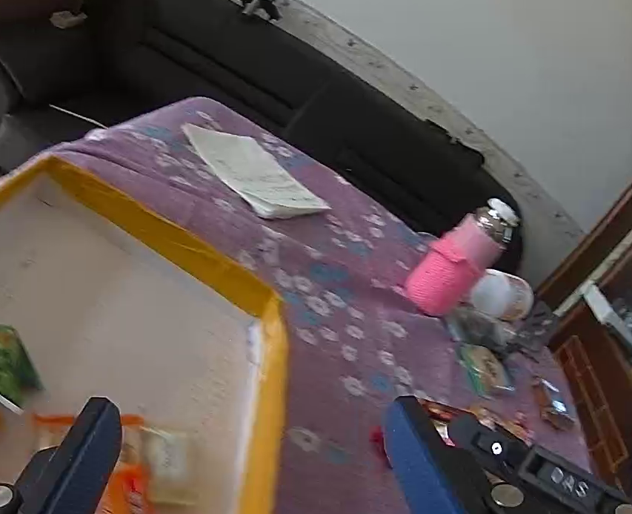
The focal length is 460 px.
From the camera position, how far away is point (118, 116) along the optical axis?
1.278 metres

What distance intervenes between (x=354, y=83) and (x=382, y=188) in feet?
1.297

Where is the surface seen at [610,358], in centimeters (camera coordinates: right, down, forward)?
(97.1, 30.5, 123.5)

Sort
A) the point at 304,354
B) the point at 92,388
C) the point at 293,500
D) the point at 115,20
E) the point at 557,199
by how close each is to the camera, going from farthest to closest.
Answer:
the point at 557,199
the point at 115,20
the point at 304,354
the point at 293,500
the point at 92,388

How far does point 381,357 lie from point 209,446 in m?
0.252

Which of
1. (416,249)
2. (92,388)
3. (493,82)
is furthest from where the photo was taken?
(493,82)

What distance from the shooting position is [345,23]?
1622 mm

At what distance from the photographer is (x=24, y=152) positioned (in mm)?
1016

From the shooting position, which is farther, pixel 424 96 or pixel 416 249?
pixel 424 96

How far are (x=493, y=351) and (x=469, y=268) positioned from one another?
0.164 metres

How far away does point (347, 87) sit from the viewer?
5.128 ft

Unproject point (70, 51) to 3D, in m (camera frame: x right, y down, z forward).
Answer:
(-0.756, -0.673, 1.199)

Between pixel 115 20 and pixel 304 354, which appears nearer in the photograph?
pixel 304 354

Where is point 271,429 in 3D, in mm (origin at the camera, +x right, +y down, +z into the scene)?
(-25, 104, 264)

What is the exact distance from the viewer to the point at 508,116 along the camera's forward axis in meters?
1.748

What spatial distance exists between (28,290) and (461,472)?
27.6 cm

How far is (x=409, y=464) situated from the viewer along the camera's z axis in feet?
0.292

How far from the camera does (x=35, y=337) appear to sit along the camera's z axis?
23.5cm

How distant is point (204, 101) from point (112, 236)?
468 mm

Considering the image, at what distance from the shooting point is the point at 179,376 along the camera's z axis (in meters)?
0.293

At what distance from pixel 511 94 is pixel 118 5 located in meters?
1.562

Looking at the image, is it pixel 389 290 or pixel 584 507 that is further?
pixel 389 290

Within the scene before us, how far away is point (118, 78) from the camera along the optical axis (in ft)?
4.522
